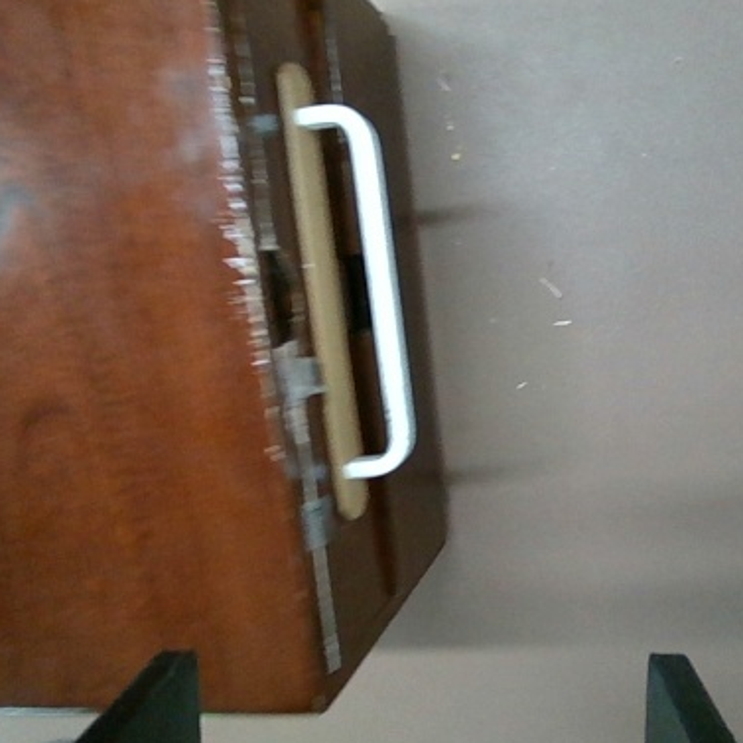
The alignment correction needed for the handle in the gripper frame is 5.7 cm to the left and 16.2 cm up.
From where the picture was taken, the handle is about 32.7 cm away.
